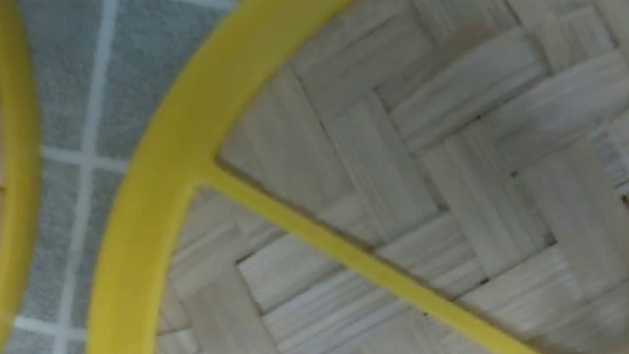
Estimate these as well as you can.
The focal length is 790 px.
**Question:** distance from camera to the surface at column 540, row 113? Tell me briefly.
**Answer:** 18.6 cm from the camera.

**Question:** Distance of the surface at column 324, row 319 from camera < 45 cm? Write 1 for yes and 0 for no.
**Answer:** 1

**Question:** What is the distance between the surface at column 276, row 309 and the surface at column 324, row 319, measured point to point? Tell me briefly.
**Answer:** Around 1.2 cm.

